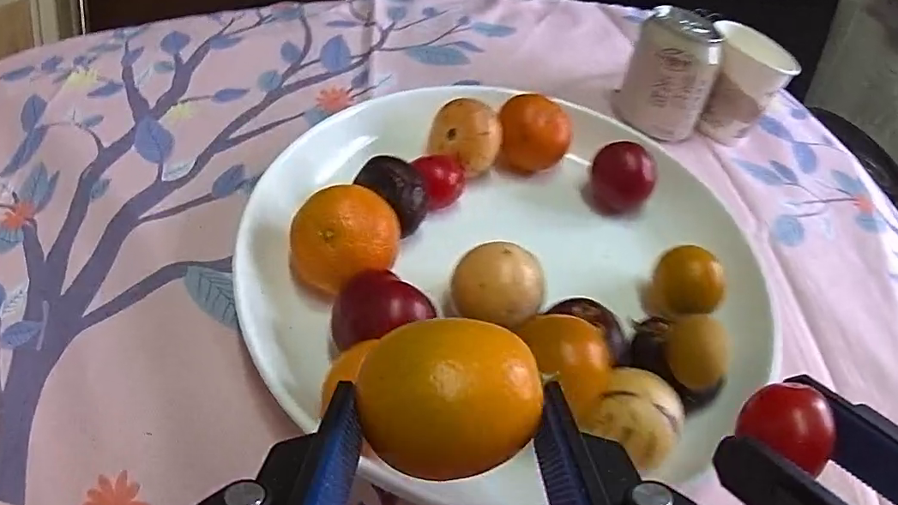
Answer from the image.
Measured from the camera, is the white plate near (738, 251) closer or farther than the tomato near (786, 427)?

Farther.

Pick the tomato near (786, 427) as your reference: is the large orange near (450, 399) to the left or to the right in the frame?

Left.

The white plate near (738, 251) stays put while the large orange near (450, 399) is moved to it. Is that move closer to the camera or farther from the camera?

Farther.

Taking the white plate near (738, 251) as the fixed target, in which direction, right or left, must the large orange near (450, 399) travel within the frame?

Right.

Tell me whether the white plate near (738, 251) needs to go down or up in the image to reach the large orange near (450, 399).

Down.

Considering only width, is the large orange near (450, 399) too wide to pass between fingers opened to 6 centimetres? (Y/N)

N.

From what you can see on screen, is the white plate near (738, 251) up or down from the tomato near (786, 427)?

Up.

